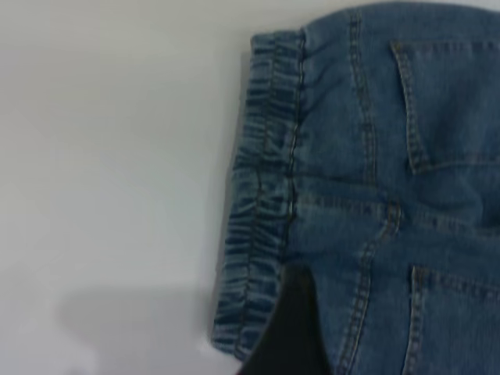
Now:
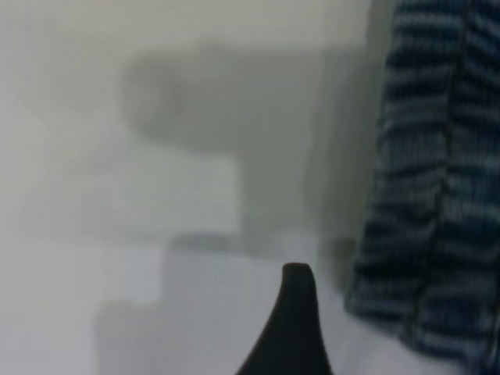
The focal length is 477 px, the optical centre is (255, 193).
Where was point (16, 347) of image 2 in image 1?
out of view
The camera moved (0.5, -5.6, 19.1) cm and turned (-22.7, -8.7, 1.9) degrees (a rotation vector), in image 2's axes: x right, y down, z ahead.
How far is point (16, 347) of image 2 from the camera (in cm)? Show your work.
Same point in image 1: out of view, so can't triangulate
Estimated depth ~ 15.1 cm
